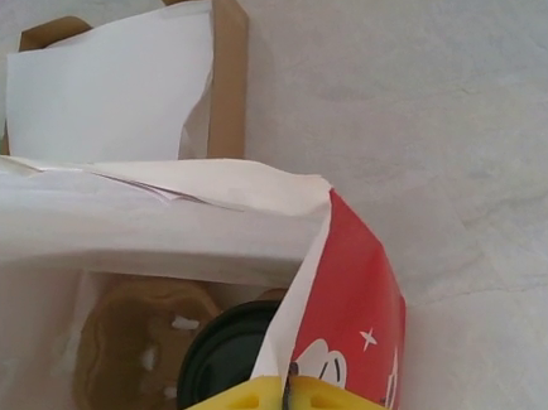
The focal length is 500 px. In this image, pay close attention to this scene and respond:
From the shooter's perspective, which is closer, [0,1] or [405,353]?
[405,353]

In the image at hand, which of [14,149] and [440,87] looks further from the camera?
[14,149]

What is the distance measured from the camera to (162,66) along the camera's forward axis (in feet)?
1.324

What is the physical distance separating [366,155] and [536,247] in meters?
0.126

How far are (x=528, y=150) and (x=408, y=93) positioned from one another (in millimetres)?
91

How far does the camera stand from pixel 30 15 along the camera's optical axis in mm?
558

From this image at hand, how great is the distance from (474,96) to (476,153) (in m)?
0.041

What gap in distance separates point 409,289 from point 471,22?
0.642 ft

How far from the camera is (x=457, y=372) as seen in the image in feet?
0.974

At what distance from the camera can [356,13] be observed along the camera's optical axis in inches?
15.46

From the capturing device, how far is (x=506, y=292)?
11.75 inches

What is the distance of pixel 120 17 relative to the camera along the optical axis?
500 mm

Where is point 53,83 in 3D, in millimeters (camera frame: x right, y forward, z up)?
(-197, 446, 108)

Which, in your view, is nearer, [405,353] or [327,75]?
[405,353]

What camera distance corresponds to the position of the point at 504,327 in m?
0.294

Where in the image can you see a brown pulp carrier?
(139,348)

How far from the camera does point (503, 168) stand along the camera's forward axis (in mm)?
319

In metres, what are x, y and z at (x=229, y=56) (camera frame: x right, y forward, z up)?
(-0.035, 0.390, 0.116)
